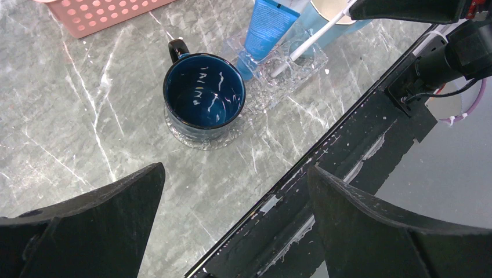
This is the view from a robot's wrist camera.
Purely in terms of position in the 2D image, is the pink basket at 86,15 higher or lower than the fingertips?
Higher
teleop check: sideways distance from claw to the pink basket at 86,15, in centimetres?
Left 19.2 centimetres
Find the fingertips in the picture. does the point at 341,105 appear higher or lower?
Higher
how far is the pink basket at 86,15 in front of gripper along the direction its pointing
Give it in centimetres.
Approx. 22.9 centimetres
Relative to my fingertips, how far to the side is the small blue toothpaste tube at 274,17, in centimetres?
Right 3.3 centimetres
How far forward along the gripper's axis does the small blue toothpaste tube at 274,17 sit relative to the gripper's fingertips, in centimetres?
Approx. 17.5 centimetres
